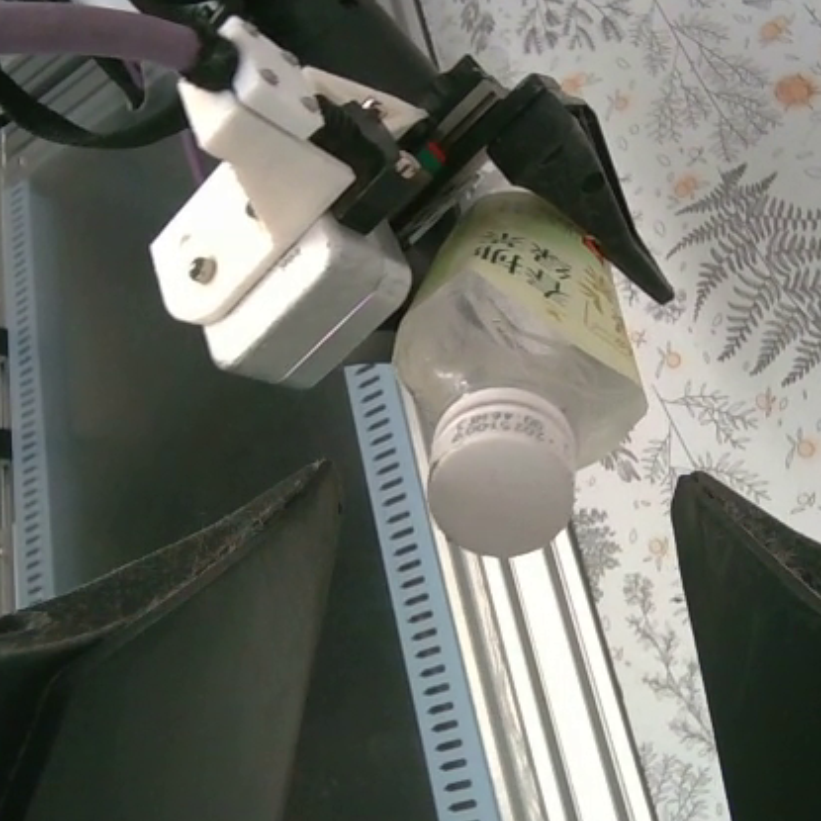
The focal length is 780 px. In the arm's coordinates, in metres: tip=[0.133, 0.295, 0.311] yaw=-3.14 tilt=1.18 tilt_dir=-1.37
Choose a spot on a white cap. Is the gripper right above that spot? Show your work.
White cap: at (501, 457)
Where the gripper would land: (508, 486)
Gap right in the picture ≈ 0.000 m
Gap up in the picture ≈ 0.005 m
Picture right, in the arm's axes = (cos(yaw), sin(yaw)) = (cos(-3.14), sin(-3.14)) = (-1.000, -0.002)
Picture up, in the arm's axes = (-sin(yaw), cos(yaw)) = (0.002, -1.000)
Move = gap right * picture right + gap up * picture up = 0.000 * (-1.000, -0.002) + 0.005 * (0.002, -1.000) = (0.000, -0.005) m
New position = tip + move = (0.133, 0.295) + (0.000, -0.005) = (0.133, 0.290) m
Length of the move = sqrt(0.000^2 + (-0.005)^2) = 0.005 m
Lined up (within 0.02 m)? 0.005 < 0.02, so yes
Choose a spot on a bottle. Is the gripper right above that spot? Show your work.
Bottle: at (515, 363)
Where the gripper would land: (508, 486)
Gap right in the picture ≈ -0.007 m
Gap up in the picture ≈ 0.030 m
Picture right, in the arm's axes = (cos(yaw), sin(yaw)) = (cos(-3.14), sin(-3.14)) = (-1.000, -0.002)
Picture up, in the arm's axes = (-sin(yaw), cos(yaw)) = (0.002, -1.000)
Move = gap right * picture right + gap up * picture up = -0.007 * (-1.000, -0.002) + 0.030 * (0.002, -1.000) = (0.007, -0.030) m
New position = tip + move = (0.133, 0.295) + (0.007, -0.030) = (0.140, 0.265) m
Length of the move = sqrt(0.007^2 + (-0.030)^2) = 0.031 m
Lined up (within 0.02 m)? 0.031 >= 0.02, so no
